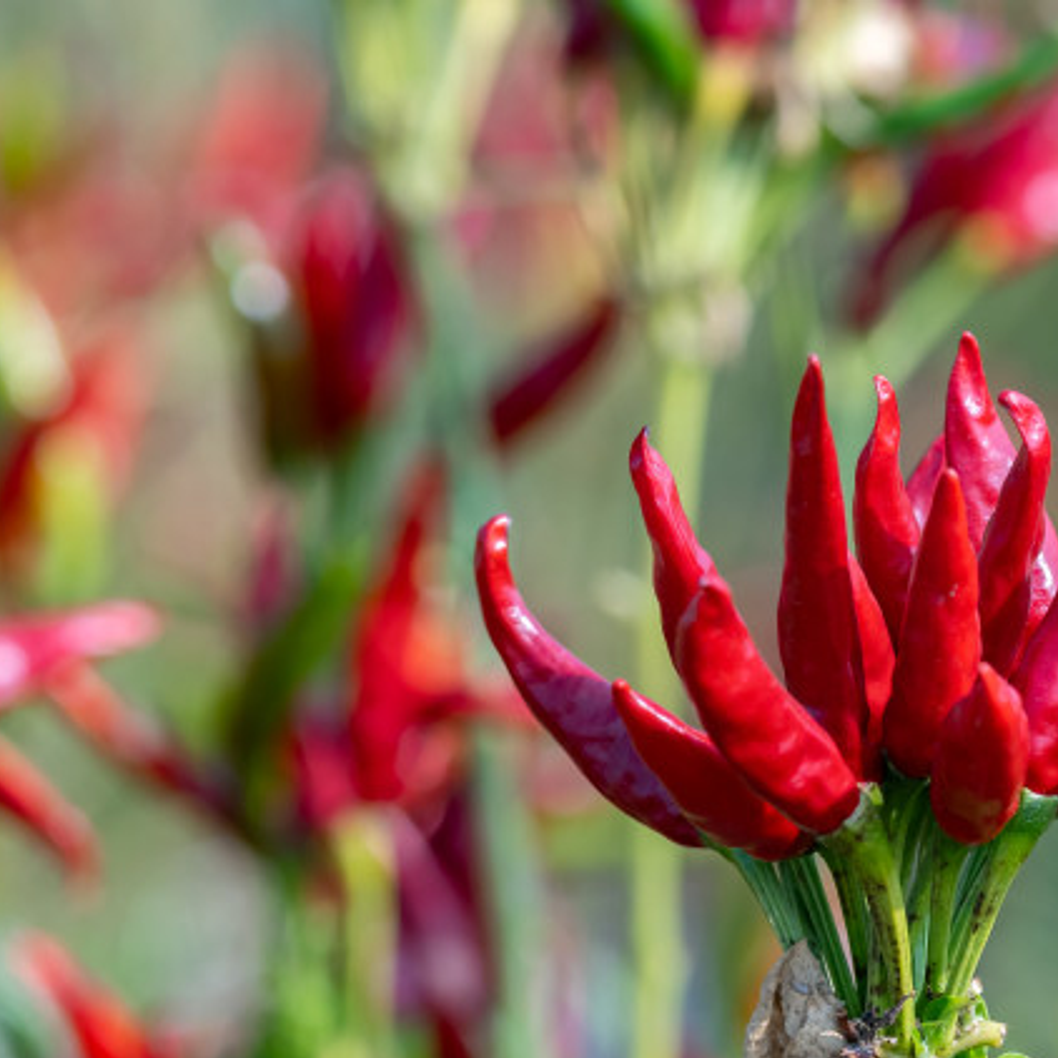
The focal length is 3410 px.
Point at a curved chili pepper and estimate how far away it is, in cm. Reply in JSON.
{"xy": [818, 580], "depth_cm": 42.3}
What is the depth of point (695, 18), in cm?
62.5
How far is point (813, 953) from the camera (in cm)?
42.6
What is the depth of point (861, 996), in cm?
41.9
